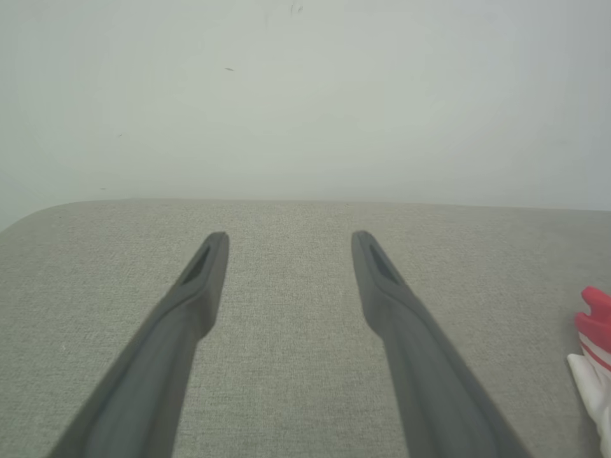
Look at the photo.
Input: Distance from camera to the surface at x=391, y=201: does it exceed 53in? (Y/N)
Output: N
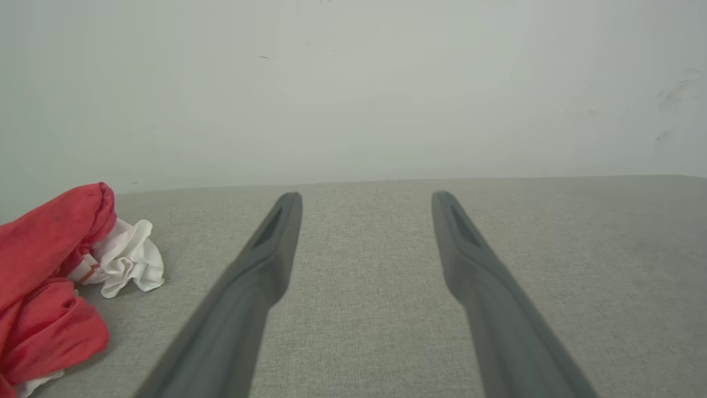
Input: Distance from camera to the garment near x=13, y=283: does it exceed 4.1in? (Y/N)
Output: Y
